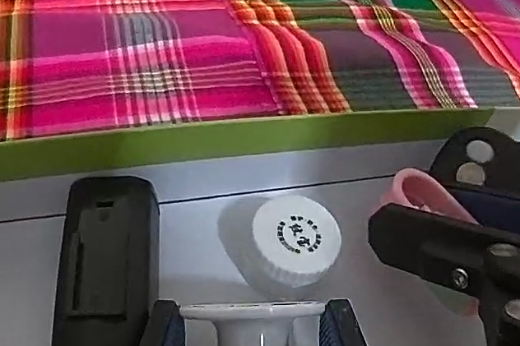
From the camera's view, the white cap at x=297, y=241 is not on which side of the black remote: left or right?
left
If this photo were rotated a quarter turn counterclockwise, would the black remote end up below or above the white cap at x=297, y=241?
below
